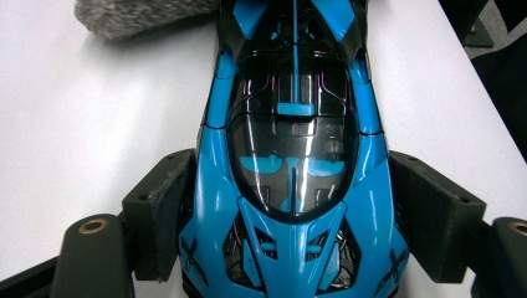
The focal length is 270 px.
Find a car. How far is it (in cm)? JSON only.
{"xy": [291, 220], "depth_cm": 6.8}
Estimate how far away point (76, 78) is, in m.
0.136
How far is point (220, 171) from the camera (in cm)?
7.6
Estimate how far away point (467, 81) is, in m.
0.136
